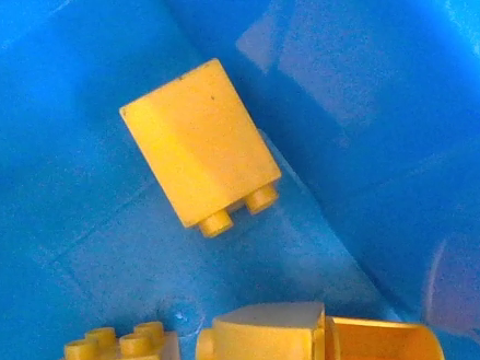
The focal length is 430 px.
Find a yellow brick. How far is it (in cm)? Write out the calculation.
Position in the image: (197, 136)
Edges: (157, 178), (253, 123)
Size in the image = sqrt((253 - 157)^2 + (178 - 123)^2) = 111 px
True size: about 3.1 cm
Distance from the camera = focal length * true size / size in the image = 430 * 3.1 / 111 = 12.0 cm
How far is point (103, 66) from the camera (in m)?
0.148
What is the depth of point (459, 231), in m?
0.074
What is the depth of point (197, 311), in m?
0.152
